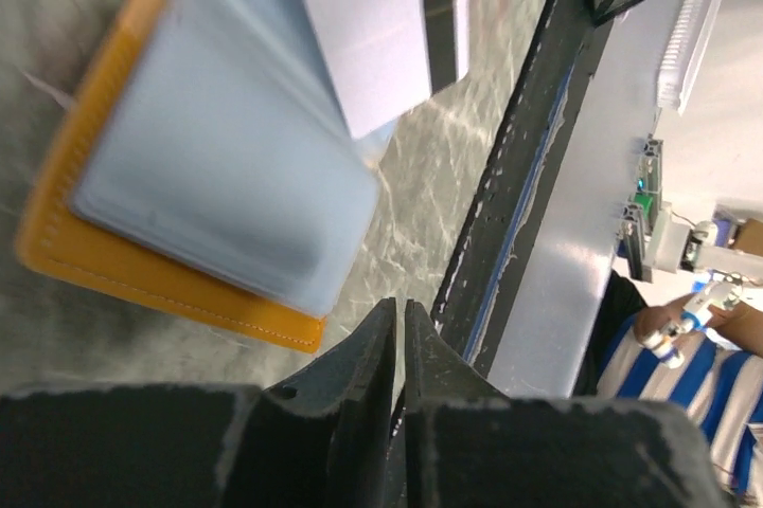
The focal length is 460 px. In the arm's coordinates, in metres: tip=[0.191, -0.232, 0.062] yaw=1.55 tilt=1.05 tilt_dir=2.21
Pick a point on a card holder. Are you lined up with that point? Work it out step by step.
Card holder: pixel (69, 249)
Going straight down, the gripper lands at: (328, 286)
Error right in the picture ≈ -0.074 m
Error up in the picture ≈ 0.032 m
Picture right, in the arm's axes = (cos(yaw), sin(yaw)) = (cos(1.55), sin(1.55)) = (0.021, 1.000)
Picture up, in the arm's axes = (-sin(yaw), cos(yaw)) = (-1.000, 0.021)
Move = error right × picture right + error up × picture up = -0.074 × (0.021, 1.000) + 0.032 × (-1.000, 0.021) = (-0.034, -0.073) m
New position = tip + move = (0.191, -0.232) + (-0.034, -0.073) = (0.157, -0.305) m
Length of the move = √((-0.034)² + (-0.073)²) = 0.081 m
Lined up (within 0.02 m)? 0.081 ≥ 0.02, so no
